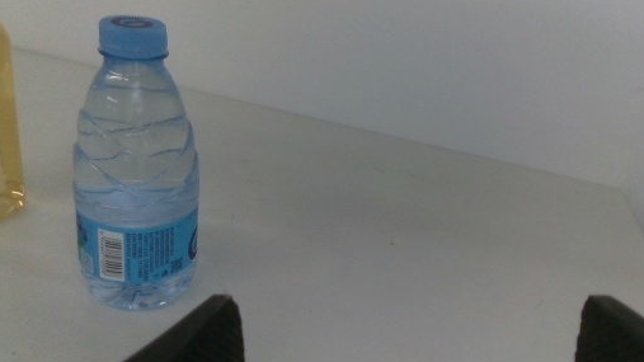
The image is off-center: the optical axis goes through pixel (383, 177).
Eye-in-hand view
Estimate where the bottle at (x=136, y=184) is relative to the camera in 3D, returning x, y, z in mm with axes x right, y down, z forward. Answer: [-132, 3, 308]
